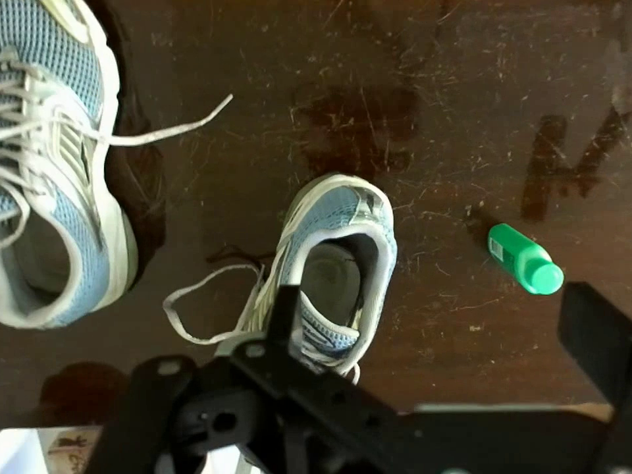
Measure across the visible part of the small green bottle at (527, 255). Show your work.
Actual span ≈ 3.1 cm
Edges: (509, 273), (539, 245)
Span in pixels = √((539 - 509)² + (273 - 245)²) = 41 px
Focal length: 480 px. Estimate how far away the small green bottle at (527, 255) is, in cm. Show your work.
Distance from the camera = focal length · actual span / span in pixels = 480 · 3.1 / 41 = 36.3 cm
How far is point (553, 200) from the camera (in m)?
0.413
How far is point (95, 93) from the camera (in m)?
0.369
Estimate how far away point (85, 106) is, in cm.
36.3
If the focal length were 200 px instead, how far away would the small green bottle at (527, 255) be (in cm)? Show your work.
Distance from the camera = focal length · actual span / span in pixels = 200 · 3.1 / 41 = 15.1 cm
